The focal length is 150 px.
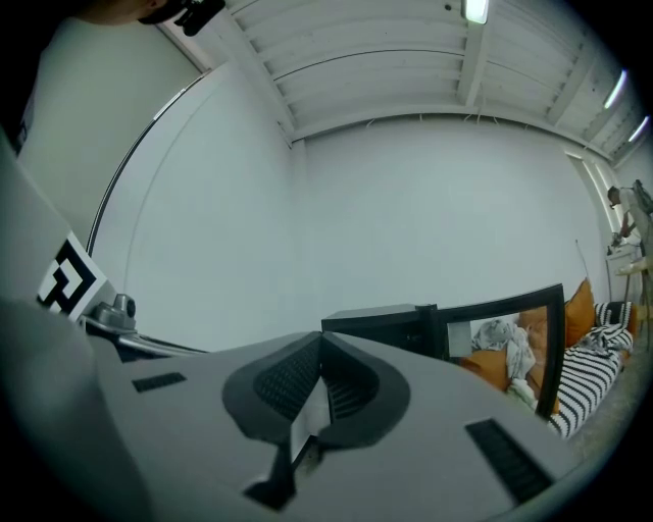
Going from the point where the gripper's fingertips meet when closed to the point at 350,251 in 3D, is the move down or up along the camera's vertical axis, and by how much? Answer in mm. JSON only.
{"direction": "up", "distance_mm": 113}

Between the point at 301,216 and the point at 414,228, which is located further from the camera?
the point at 301,216

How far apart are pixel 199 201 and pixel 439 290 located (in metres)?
1.315

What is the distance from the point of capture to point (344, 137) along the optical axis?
1.295m

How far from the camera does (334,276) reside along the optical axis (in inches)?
41.26

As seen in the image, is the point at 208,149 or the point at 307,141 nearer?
the point at 208,149

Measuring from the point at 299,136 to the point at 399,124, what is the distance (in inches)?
40.21

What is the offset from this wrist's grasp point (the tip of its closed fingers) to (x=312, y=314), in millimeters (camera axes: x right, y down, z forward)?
(-85, 321, 912)

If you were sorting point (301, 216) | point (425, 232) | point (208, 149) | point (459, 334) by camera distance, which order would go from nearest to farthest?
1. point (459, 334)
2. point (208, 149)
3. point (425, 232)
4. point (301, 216)

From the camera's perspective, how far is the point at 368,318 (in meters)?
0.477

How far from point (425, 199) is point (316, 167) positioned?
96.7cm

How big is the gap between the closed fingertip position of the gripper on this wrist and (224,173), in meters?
0.836

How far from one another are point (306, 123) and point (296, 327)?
1.943 m

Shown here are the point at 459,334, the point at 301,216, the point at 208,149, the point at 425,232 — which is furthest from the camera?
the point at 301,216

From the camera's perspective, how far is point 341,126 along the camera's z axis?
51.58 inches

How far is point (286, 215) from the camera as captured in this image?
112.2 centimetres

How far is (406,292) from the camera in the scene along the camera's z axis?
890 mm

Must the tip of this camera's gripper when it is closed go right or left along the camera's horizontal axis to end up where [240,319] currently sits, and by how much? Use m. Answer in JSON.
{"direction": "left", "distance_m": 0.359}

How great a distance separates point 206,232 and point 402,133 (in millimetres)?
1727

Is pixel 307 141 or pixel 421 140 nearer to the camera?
pixel 421 140

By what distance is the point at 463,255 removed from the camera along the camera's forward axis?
2.662 ft

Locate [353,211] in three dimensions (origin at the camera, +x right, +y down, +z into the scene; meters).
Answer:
(0.203, -0.360, 1.105)

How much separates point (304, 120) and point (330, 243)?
1.393 metres

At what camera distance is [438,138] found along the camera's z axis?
1.006 meters

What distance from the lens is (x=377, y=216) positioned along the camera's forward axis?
1.044 m

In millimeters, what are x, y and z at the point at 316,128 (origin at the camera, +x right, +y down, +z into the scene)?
(-94, -1318, 1273)

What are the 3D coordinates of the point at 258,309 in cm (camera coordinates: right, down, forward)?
(-33.1, 24.3, 70.2)
